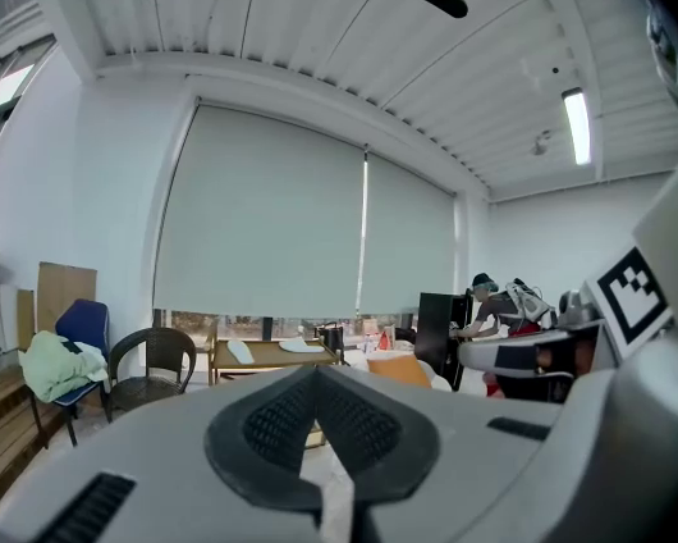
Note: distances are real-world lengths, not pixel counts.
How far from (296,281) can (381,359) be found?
3.195ft

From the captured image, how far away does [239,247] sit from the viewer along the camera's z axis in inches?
53.58

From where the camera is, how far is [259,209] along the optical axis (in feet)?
4.700

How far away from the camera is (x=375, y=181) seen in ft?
6.728

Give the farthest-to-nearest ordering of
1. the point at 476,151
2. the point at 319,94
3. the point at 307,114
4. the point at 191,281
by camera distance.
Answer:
the point at 476,151 → the point at 307,114 → the point at 319,94 → the point at 191,281

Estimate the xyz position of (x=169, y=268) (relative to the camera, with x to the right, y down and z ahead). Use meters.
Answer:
(-1.228, -0.022, 1.096)

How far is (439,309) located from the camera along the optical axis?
184.7cm

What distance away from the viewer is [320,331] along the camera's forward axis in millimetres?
1649

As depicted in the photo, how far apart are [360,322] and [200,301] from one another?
1717 mm

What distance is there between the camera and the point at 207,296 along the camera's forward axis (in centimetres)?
124.1

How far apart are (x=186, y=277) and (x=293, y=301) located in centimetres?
87.3

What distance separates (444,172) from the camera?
2.463m

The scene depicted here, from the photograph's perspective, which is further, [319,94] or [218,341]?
[319,94]

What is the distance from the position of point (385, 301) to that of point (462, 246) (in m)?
1.744

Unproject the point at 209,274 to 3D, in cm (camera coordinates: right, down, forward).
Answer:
(-96.3, 2.5, 124.6)

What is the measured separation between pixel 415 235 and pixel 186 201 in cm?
242.8

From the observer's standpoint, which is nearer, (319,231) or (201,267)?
(201,267)

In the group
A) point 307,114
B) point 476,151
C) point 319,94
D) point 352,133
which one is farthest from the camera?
point 476,151

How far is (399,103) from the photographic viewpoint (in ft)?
5.487

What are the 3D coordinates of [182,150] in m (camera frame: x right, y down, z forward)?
(-1.234, -0.995, 1.101)

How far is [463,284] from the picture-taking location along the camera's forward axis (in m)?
2.747

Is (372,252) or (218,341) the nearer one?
(218,341)

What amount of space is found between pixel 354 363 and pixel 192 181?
2.049 m
